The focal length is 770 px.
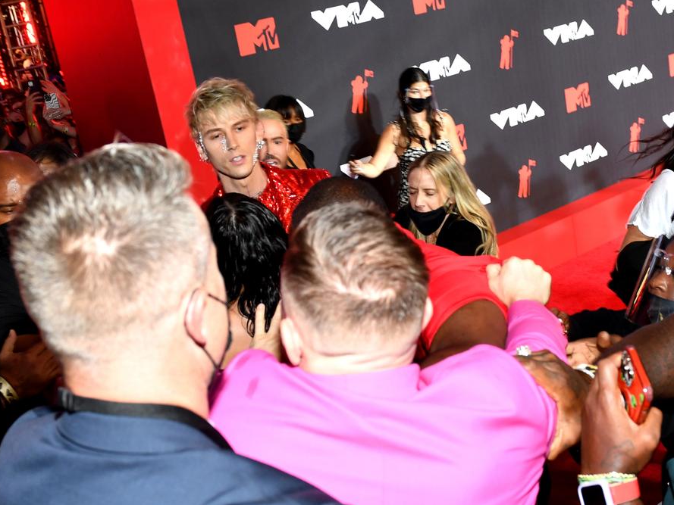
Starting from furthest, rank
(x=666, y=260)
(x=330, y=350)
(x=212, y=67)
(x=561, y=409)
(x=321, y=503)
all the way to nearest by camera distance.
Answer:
(x=212, y=67), (x=666, y=260), (x=561, y=409), (x=330, y=350), (x=321, y=503)

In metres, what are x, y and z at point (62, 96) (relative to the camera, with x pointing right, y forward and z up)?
(-2.20, 6.09, 1.25)

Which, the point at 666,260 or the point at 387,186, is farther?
the point at 387,186

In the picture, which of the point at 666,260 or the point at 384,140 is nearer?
the point at 666,260

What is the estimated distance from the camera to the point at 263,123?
4112mm

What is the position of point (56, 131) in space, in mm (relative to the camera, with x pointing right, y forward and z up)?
(-2179, 5892, 942)

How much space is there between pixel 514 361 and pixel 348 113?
4159 millimetres

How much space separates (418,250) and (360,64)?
14.0ft

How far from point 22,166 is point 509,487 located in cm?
233

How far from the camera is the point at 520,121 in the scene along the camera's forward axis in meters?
6.44

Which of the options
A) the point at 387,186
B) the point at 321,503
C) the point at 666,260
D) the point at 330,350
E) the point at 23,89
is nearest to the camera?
the point at 321,503

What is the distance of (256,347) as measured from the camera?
6.77ft

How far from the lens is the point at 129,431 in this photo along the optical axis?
1.04 m

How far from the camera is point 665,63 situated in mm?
7590

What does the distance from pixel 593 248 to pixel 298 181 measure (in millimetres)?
4011

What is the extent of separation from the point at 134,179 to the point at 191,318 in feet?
0.72

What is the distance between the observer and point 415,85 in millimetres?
5023

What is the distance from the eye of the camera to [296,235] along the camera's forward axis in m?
1.40

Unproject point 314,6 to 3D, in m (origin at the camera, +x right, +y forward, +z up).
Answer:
(-0.15, 5.14, 1.65)

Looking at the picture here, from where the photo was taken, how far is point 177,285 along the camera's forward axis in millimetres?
1111

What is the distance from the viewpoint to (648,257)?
2319mm

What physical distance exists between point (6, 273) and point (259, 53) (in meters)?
2.61

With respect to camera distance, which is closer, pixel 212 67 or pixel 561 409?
pixel 561 409
